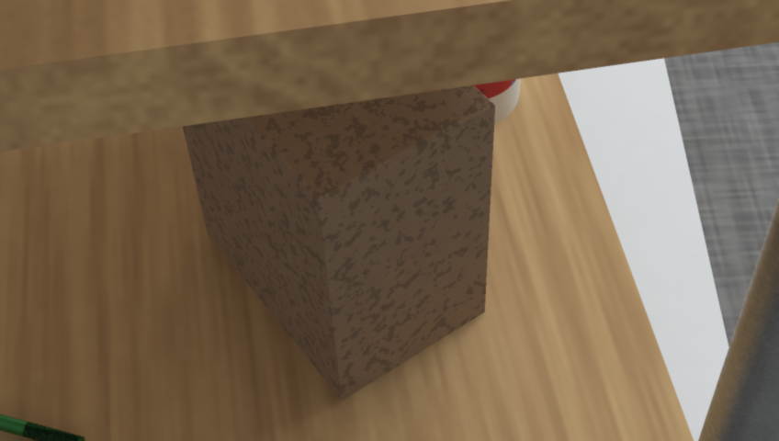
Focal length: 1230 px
* **the box at pixel (x=355, y=221) depth:** 13 inches
* **less depth (pixel (x=481, y=238) vs pixel (x=36, y=208)):** Pixel (x=481, y=238)
* **depth of pixel (x=626, y=424):** 15 inches
* **proximity winner pixel (x=172, y=132) vs pixel (x=558, y=324):** Pixel (x=558, y=324)
